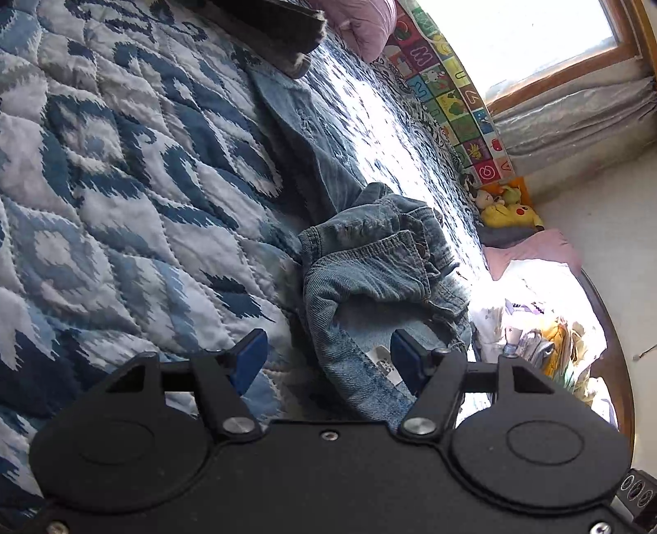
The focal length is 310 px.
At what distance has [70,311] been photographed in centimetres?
9.6

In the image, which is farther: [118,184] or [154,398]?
[118,184]

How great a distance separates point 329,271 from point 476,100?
175.8 cm

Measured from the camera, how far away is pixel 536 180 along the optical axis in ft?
5.627

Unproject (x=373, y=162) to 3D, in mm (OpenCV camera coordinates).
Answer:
(73, -172, 496)

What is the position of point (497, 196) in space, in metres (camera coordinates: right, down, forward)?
(1.123, -0.458, 1.810)

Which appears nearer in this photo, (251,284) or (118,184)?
(118,184)

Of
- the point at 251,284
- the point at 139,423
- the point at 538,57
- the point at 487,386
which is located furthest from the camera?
the point at 538,57

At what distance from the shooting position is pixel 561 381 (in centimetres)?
67.6

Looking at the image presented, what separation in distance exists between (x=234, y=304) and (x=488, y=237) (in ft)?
5.602

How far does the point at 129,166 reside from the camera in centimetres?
14.4

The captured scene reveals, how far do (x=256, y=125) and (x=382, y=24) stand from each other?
1076 mm

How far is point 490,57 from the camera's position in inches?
50.62

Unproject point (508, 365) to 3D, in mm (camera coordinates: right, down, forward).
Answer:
(55, 31, 79)

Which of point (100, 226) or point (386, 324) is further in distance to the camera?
point (386, 324)

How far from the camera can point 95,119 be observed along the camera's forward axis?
0.127m

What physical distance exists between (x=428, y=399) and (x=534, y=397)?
0.029 metres

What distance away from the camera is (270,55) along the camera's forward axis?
33.8 centimetres

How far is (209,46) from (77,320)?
29.4 centimetres

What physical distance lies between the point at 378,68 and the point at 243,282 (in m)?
1.585

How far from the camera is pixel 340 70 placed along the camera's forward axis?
0.675m

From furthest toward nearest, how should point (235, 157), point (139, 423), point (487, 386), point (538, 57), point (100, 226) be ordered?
point (538, 57), point (235, 157), point (100, 226), point (487, 386), point (139, 423)

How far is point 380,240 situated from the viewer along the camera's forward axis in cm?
26.5
